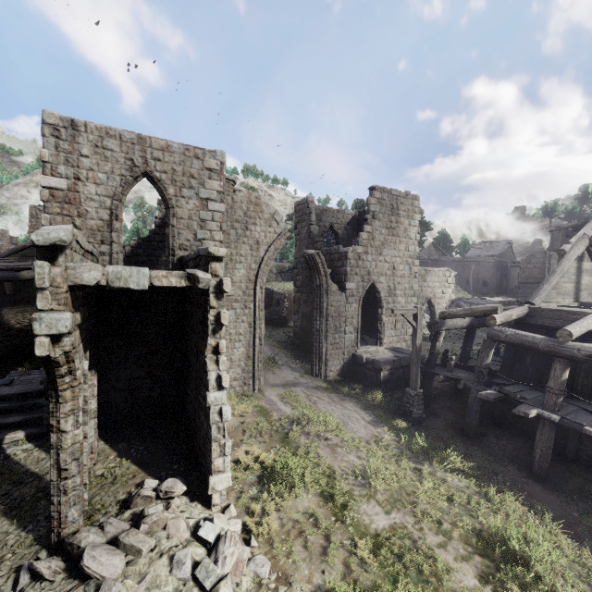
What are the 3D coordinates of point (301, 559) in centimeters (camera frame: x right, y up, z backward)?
(11, -573, -645)

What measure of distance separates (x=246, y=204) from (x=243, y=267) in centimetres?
287

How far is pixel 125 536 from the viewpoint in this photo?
5.89m

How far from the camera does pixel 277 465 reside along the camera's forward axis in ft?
28.5

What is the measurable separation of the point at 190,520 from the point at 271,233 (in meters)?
11.1

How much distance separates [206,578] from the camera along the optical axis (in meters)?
5.52

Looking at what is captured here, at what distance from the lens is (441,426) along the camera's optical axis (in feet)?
40.0

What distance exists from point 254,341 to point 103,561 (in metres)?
8.86

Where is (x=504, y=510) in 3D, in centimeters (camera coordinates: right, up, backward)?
(559, -574, -794)

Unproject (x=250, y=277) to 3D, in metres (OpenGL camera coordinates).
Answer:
(-2.13, 0.84, -13.74)

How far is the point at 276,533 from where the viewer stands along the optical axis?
23.0 ft

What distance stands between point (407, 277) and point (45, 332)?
59.7 feet

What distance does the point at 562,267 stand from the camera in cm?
1307

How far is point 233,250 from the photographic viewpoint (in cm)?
1329

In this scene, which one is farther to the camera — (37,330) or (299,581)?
(299,581)

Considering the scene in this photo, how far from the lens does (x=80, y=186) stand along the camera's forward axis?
10188mm

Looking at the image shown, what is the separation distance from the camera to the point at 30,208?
1373 inches

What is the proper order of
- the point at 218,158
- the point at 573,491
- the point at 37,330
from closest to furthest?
the point at 37,330, the point at 573,491, the point at 218,158

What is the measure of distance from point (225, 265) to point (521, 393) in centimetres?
1229

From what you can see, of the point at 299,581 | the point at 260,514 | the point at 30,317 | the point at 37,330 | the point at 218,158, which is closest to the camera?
the point at 37,330

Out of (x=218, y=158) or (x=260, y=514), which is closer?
(x=260, y=514)

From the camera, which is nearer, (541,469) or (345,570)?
(345,570)

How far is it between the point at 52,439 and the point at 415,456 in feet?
33.2
